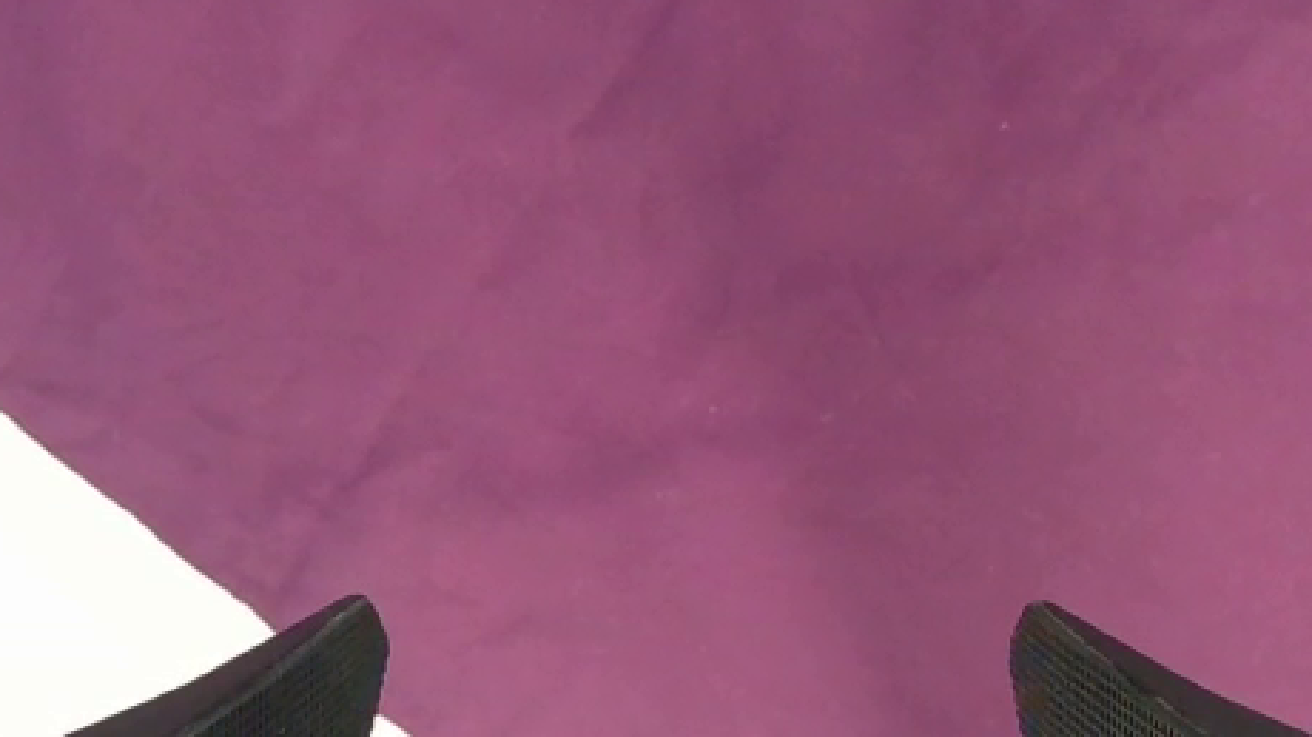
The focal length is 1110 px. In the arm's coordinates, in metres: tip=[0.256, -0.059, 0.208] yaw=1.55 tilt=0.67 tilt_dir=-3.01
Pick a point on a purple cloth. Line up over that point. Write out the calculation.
Purple cloth: at (701, 237)
Going straight down, the gripper lands at: (782, 413)
Error right in the picture ≈ -0.025 m
Error up in the picture ≈ 0.052 m
Picture right, in the arm's axes = (cos(yaw), sin(yaw)) = (cos(1.55), sin(1.55)) = (0.021, 1.000)
Picture up, in the arm's axes = (-sin(yaw), cos(yaw)) = (-1.000, 0.021)
Move = error right × picture right + error up × picture up = -0.025 × (0.021, 1.000) + 0.052 × (-1.000, 0.021) = (-0.053, -0.024) m
Goal = tip + move = (0.256, -0.059) + (-0.053, -0.024) = (0.203, -0.083) m
Length of the move = √((-0.053)² + (-0.024)²) = 0.058 m
Already lined up (within 0.02 m)? 0.058 ≥ 0.02, so no
